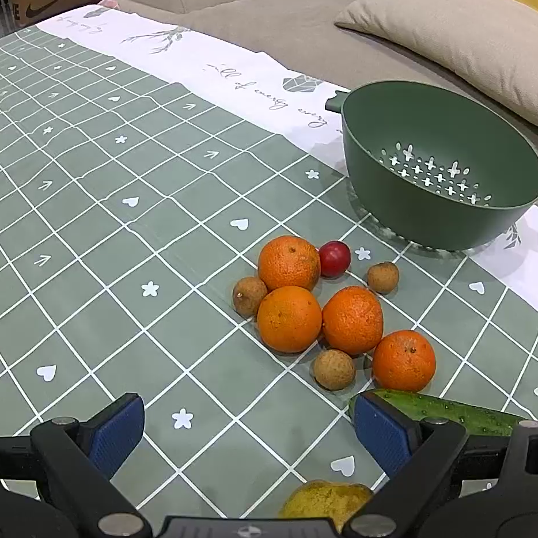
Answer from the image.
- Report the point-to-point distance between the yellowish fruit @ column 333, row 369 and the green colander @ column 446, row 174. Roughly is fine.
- 285 mm
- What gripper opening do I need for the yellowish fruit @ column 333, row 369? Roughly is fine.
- 28 mm
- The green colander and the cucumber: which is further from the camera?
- the green colander
